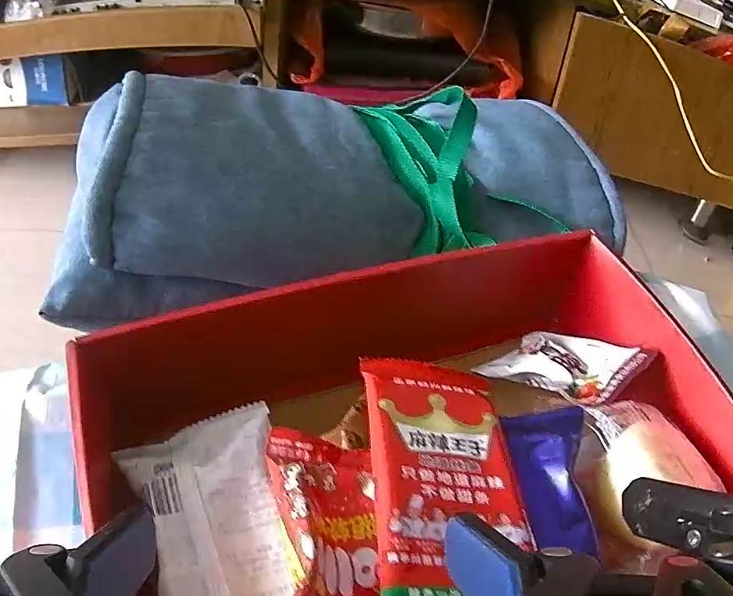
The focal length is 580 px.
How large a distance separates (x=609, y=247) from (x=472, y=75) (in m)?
0.603

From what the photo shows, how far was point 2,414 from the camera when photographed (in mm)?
268

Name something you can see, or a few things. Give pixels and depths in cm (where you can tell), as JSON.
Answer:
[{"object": "clear-wrapped round pastry", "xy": [642, 467]}, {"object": "small white packet", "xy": [572, 360], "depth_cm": 28.0}, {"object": "wooden TV bench", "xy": [150, 16], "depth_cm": 68.3}, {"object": "rolled blue cushion", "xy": [275, 188], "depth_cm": 30.7}, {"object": "red crown-print packet", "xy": [435, 477], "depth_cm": 20.2}, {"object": "red box", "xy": [306, 321], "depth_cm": 27.1}]

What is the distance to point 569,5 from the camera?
28.26 inches

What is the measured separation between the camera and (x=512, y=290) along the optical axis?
0.316m

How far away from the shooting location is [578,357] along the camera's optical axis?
28.2cm

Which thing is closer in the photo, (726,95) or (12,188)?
(726,95)

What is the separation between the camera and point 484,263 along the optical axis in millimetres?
296

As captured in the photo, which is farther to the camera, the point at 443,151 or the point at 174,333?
the point at 443,151

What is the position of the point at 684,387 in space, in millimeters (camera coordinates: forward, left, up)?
(264, -163, -39)

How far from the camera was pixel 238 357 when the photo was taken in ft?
0.874

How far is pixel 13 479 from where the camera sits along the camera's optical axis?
242 millimetres

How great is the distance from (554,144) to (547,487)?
0.912 feet

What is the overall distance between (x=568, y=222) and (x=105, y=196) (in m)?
0.284

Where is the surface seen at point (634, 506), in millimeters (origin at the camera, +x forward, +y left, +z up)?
(158, -84, -60)

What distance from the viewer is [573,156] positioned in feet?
1.331

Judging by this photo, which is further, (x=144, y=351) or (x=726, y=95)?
(x=726, y=95)

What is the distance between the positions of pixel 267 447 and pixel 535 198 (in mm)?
253
